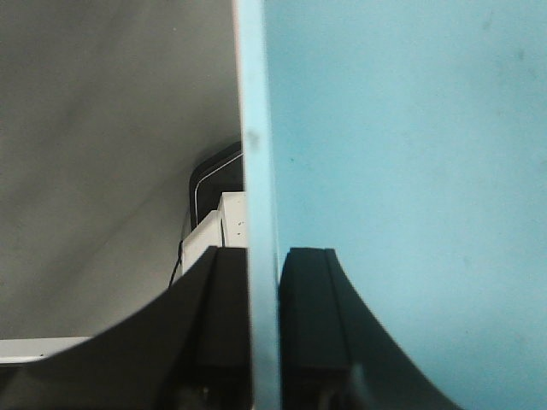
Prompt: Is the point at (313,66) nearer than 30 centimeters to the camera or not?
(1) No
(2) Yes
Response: (2)

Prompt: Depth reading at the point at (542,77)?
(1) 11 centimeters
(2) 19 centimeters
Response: (2)

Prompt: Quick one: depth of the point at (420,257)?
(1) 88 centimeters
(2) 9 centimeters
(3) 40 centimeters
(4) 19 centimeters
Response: (4)

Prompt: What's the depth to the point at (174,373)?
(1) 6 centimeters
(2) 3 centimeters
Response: (1)

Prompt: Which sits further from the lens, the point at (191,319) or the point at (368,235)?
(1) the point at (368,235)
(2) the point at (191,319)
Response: (1)

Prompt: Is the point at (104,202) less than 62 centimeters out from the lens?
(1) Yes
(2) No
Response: (2)

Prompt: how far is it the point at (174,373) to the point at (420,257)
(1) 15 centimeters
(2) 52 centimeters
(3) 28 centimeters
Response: (1)

